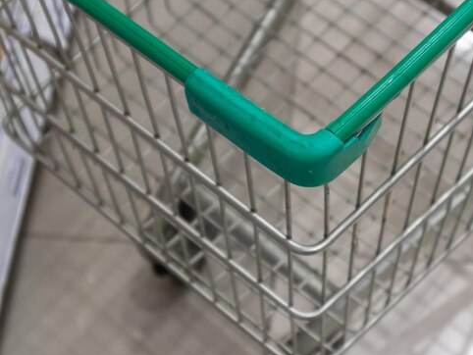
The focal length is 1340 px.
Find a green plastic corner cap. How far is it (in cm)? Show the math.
Pixel: (274, 133)
Opposite edges: (185, 94), (348, 165)
Apparent size = √((348 - 185)² + (165 - 94)²) = 178 px
True size ≈ 13.0 cm
Depth = focal length × true size / apparent size = 1340 × 13.0 / 178 = 97.9 cm
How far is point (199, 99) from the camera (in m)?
0.991
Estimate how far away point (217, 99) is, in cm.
98.6
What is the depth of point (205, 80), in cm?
99.0
